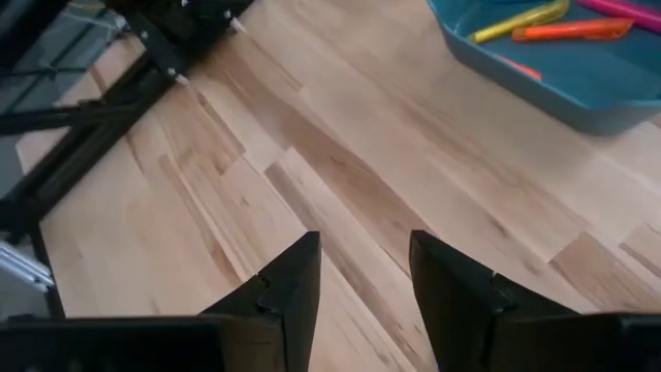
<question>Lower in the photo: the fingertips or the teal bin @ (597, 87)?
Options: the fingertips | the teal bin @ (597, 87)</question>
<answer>the fingertips</answer>
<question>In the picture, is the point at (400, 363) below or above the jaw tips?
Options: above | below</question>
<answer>below</answer>
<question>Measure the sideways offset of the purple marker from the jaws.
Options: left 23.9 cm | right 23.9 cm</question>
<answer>right 23.9 cm</answer>
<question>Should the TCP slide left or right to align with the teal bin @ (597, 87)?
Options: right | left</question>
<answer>right</answer>
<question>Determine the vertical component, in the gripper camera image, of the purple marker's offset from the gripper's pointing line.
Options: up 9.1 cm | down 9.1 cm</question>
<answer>up 9.1 cm</answer>
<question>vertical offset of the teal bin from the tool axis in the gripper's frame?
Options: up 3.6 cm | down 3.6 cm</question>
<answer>up 3.6 cm</answer>
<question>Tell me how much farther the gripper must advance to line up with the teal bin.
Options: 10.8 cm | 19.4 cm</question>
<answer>19.4 cm</answer>
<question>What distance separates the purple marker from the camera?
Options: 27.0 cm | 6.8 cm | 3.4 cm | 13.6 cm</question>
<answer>27.0 cm</answer>
